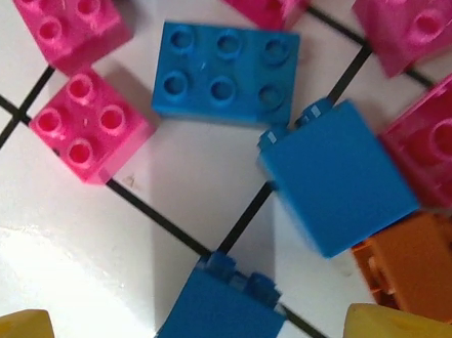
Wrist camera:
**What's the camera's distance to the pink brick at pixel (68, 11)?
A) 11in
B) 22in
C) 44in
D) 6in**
D

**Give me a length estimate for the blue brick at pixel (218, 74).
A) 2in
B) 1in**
A

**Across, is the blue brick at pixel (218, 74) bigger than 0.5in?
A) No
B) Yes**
B

